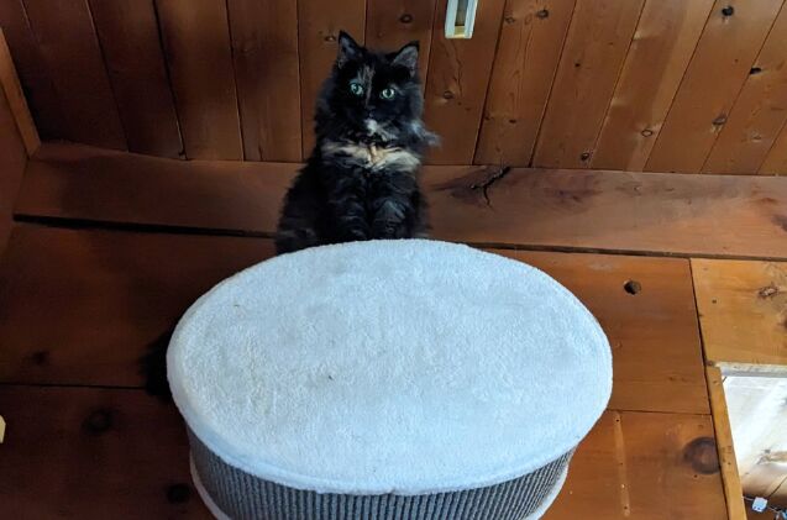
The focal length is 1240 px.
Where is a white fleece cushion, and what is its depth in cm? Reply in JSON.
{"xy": [391, 369], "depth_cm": 154.6}
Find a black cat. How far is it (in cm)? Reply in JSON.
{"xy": [362, 153], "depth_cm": 175.1}
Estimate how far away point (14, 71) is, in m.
1.867
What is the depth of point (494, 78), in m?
1.920
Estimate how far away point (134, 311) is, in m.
1.845
